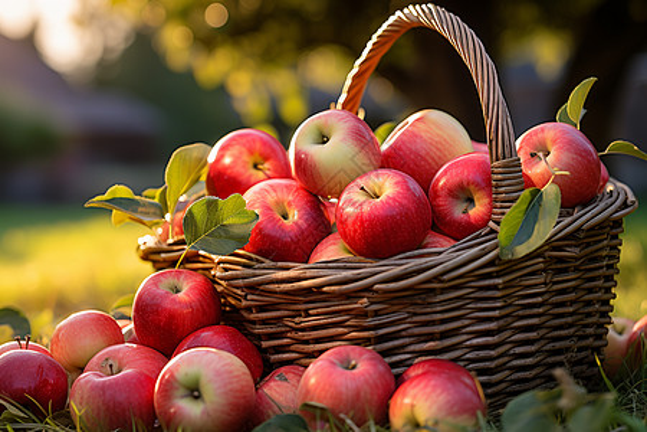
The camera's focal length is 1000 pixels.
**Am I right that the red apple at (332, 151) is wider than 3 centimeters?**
yes

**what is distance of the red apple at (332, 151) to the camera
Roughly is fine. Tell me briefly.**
85 centimeters or so.

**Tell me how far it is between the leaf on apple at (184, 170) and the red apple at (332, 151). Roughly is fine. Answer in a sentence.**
My estimate is 15 centimeters.

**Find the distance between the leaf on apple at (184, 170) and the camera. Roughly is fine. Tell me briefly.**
90 centimeters from the camera.

